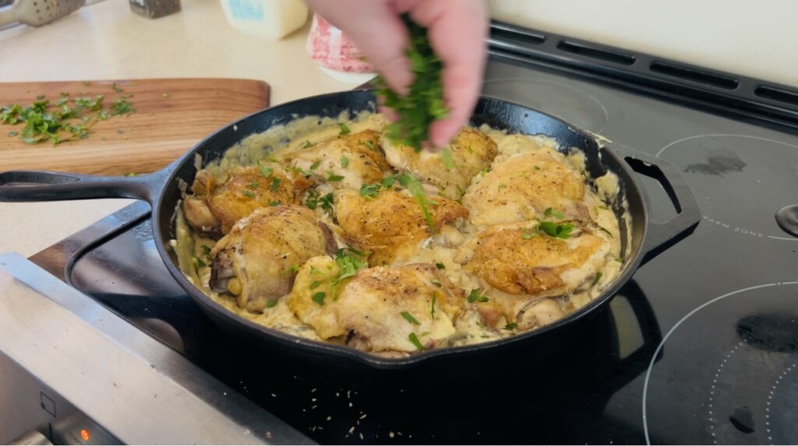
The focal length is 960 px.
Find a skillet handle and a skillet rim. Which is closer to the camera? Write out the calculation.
Skillet handle: at (673, 192), depth ≈ 64.9 cm
Skillet rim: at (414, 356), depth ≈ 51.1 cm
Comparison: 51.1 < 64.9
Closer to the camera: skillet rim
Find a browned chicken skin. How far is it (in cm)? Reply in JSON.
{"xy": [379, 305], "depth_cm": 57.8}
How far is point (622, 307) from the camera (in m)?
0.64
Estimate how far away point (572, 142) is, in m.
0.75
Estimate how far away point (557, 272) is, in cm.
62.5
